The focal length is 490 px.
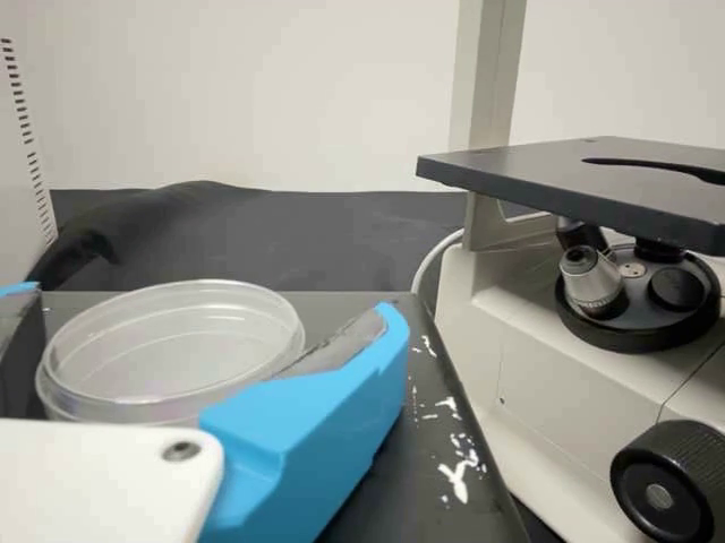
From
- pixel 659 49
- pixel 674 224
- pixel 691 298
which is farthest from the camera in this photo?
pixel 659 49

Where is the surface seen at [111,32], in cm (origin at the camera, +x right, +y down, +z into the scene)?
(-50.8, -48.2, 100.9)

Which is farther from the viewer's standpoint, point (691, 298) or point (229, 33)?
point (229, 33)

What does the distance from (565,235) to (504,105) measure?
0.12 meters

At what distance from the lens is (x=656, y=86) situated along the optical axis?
3.009ft

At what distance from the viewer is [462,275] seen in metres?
0.36

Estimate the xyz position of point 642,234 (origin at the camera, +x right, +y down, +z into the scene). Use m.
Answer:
(0.108, -0.014, 0.192)

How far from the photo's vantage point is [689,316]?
26.1 cm

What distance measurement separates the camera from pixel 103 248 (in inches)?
28.72

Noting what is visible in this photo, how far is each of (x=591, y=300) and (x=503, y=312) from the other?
0.08 metres

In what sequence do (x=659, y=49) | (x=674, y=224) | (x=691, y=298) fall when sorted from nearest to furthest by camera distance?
(x=674, y=224) < (x=691, y=298) < (x=659, y=49)

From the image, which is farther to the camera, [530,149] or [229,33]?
[229,33]

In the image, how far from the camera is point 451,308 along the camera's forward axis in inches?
14.68

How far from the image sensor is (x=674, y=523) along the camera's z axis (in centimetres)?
19.7

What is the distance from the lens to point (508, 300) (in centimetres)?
34.4

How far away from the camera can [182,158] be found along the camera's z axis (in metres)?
1.11

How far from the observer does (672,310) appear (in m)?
0.27

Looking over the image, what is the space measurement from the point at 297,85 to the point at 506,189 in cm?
88.1

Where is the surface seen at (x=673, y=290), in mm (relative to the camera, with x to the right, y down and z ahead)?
(167, 11, 268)

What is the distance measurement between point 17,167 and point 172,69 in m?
0.53

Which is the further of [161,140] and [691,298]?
[161,140]

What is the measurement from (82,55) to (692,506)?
1218 mm

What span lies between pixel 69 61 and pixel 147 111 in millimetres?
175
